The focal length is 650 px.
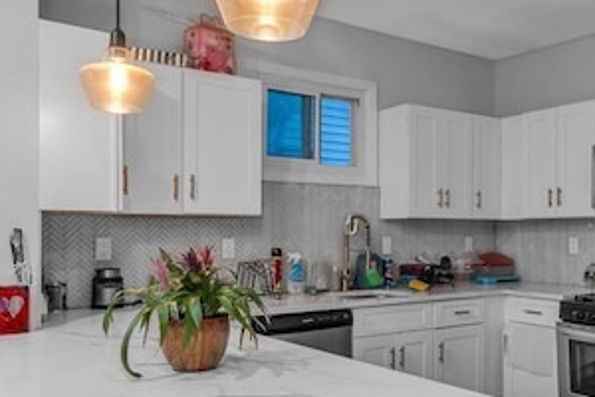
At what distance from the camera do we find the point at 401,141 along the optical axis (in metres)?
4.45

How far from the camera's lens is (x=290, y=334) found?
334cm

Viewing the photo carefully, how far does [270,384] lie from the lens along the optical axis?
1692mm

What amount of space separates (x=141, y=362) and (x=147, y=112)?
165 centimetres

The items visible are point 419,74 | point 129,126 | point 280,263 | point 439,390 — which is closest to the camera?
point 439,390

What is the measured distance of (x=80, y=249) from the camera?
11.5 feet

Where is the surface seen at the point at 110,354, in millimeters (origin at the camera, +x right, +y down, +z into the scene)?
(-594, 505, 2144)

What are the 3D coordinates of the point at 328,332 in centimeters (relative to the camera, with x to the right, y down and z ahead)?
(17, 72, 346)

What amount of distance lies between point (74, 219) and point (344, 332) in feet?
4.98

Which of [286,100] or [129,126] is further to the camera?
[286,100]

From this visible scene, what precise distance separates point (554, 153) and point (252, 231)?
2.13 metres

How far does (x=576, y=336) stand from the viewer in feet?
12.0

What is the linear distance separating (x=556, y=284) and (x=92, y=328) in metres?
3.34

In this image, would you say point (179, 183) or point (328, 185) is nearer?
point (179, 183)

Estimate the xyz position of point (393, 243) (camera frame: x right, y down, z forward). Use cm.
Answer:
(71, 33, 468)

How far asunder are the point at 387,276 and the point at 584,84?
6.65 feet

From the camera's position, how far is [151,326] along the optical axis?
2625 mm

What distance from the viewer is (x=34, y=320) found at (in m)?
2.75

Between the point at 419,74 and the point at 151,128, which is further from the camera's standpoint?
the point at 419,74

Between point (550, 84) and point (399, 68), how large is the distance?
1195 millimetres

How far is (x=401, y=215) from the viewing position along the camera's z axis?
4.45 metres

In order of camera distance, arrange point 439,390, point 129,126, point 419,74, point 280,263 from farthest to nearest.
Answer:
point 419,74
point 280,263
point 129,126
point 439,390

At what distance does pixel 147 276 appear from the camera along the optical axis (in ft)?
12.1
